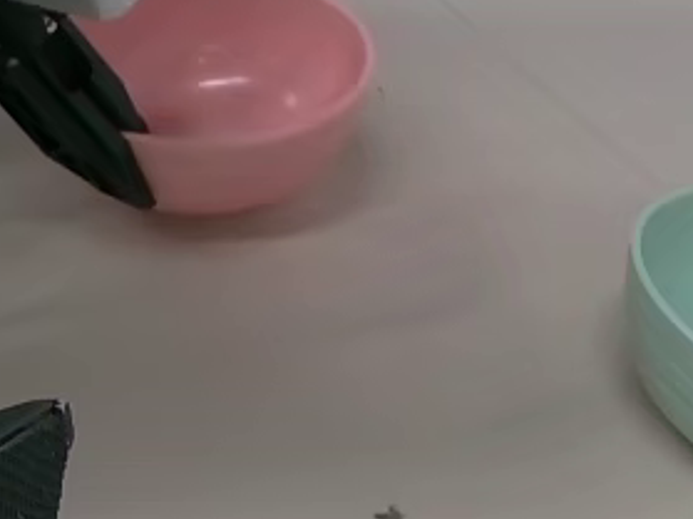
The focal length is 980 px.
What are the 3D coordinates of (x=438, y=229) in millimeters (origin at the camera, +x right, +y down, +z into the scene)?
(37, -12, 406)

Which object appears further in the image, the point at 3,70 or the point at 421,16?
the point at 421,16

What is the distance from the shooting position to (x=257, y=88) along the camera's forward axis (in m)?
0.439

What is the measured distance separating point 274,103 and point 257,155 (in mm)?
92

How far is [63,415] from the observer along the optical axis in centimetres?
9.7

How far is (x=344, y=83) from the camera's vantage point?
41.2cm

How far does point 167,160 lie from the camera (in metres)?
0.344

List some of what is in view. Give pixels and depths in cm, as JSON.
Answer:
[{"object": "pink bowl", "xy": [247, 75], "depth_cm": 43.9}]

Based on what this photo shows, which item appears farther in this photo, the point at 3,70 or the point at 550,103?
the point at 550,103

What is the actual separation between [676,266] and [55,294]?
212 mm

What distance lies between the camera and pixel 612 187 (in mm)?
464

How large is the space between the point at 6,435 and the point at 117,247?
0.928 feet

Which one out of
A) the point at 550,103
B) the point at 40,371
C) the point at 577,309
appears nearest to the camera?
the point at 40,371

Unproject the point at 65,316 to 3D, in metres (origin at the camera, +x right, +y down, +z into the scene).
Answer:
(-0.095, 0.019, 0.326)

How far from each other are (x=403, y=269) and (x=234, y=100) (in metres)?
0.118

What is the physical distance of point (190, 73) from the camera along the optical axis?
433mm

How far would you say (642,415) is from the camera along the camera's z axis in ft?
1.092

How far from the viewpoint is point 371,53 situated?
15.59 inches
